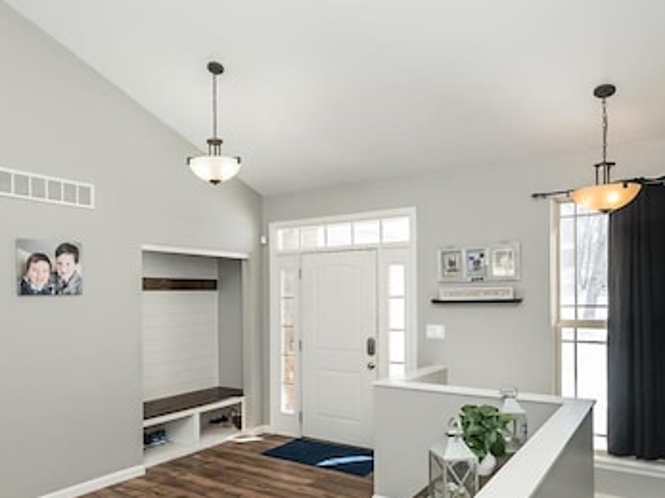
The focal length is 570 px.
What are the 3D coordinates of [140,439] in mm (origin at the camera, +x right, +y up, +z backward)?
(-1648, -1623, -4763)

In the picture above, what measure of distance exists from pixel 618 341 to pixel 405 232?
1947 millimetres

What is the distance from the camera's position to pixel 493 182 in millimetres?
5089

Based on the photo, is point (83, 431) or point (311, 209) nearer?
point (83, 431)

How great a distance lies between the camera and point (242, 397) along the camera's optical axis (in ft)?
19.9

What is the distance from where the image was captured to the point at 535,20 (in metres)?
3.28

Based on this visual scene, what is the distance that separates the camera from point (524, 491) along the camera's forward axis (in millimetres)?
1938

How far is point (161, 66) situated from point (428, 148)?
2307 millimetres

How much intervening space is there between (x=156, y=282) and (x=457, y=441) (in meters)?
3.99

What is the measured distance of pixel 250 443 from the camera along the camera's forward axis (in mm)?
5804

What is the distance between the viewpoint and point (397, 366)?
5.54m

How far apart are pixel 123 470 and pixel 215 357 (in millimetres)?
2004

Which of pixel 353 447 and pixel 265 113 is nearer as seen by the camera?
pixel 265 113

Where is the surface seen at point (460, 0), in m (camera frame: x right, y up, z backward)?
(0.70, 1.38, -3.21)

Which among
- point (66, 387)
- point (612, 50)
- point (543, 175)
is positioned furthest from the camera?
point (543, 175)

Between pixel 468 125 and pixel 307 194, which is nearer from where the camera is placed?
pixel 468 125

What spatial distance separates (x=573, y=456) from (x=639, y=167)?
8.59 ft

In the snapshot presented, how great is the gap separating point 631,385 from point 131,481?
12.8ft

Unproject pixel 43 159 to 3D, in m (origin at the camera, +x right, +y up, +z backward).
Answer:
(-2.15, 0.66, -3.99)

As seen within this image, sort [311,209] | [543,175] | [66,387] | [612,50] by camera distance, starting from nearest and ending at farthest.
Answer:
1. [612,50]
2. [66,387]
3. [543,175]
4. [311,209]

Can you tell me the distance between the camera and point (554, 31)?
3.36m

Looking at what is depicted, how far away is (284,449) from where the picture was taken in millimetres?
5606

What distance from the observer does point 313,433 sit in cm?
596
